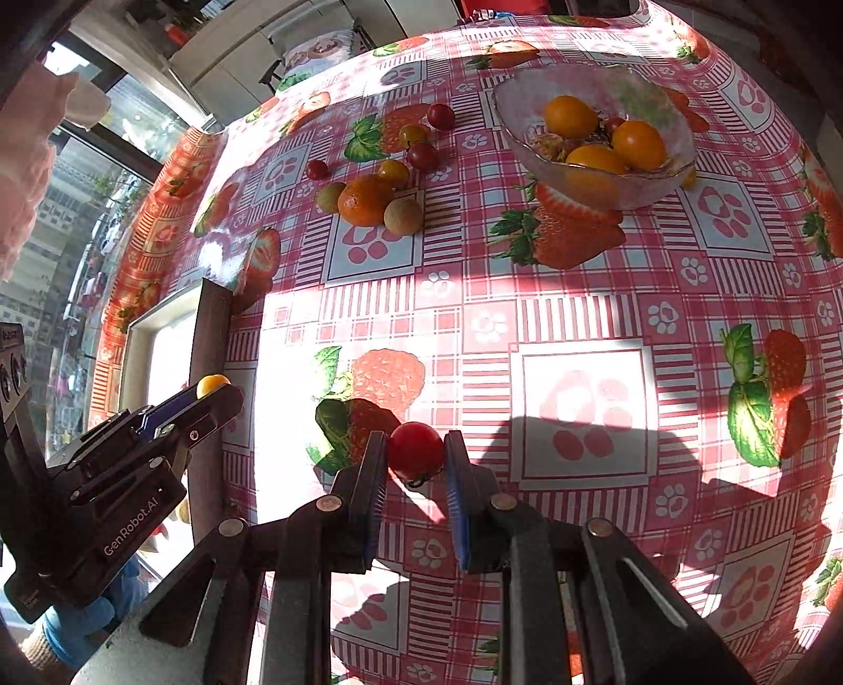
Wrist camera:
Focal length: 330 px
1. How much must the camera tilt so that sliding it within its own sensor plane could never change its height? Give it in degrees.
approx. 26 degrees
